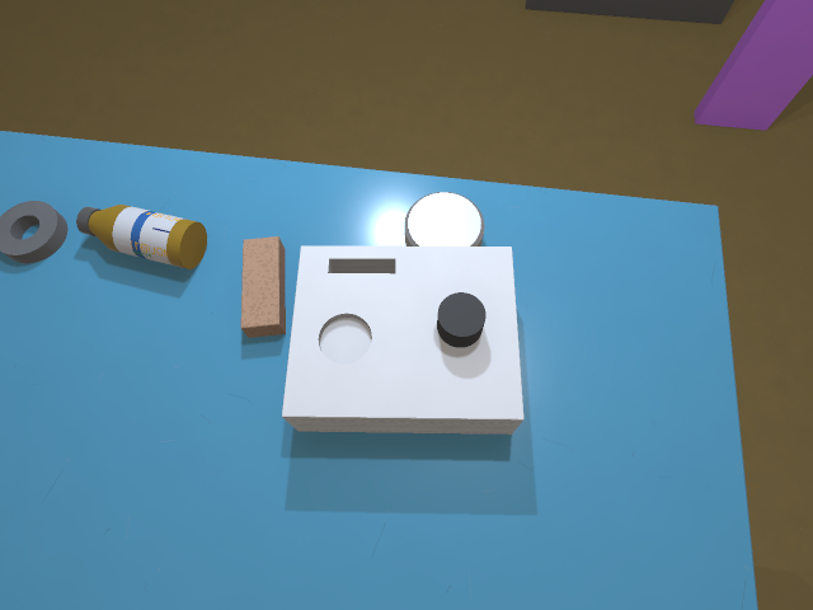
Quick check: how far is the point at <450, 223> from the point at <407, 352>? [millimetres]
164
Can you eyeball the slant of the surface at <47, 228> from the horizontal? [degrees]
1
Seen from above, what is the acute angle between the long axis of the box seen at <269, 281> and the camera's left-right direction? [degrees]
84
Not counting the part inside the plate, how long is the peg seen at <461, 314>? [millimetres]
28
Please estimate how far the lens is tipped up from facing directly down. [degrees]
24
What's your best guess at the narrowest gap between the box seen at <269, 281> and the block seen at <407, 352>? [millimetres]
23
